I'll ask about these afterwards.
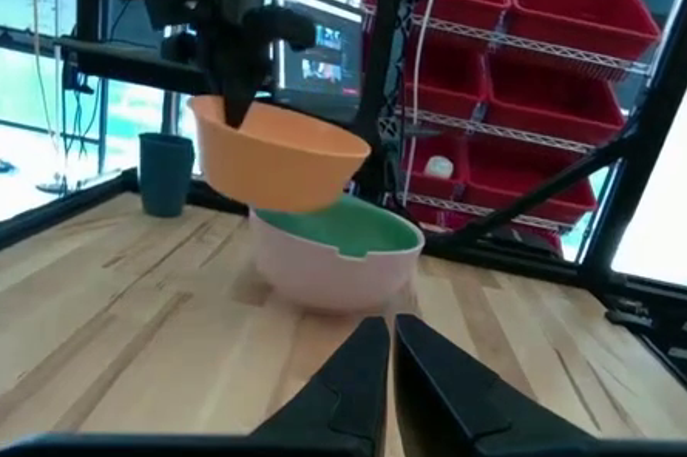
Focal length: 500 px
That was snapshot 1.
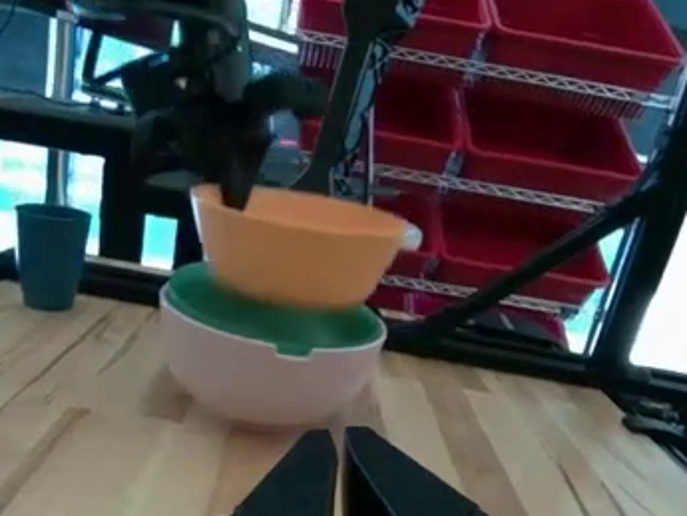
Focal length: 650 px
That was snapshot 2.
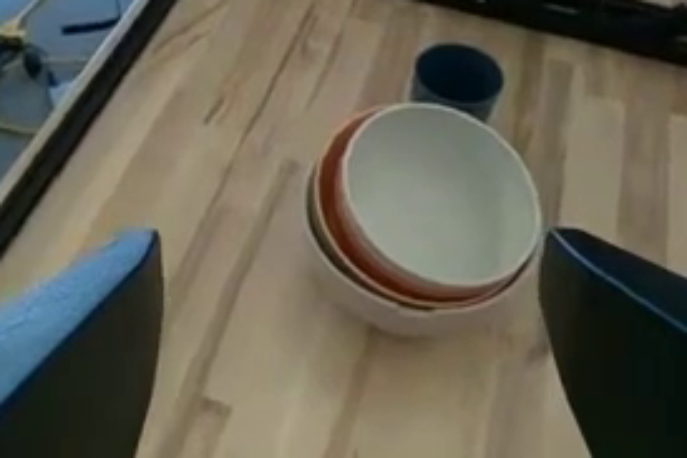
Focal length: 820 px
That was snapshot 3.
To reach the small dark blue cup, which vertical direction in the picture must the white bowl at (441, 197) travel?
up
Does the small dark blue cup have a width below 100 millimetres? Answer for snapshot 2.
Yes
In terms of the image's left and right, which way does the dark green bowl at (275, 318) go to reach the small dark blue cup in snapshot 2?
left
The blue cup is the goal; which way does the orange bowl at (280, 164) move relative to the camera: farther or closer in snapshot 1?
farther
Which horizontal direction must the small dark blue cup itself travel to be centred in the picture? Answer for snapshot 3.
left
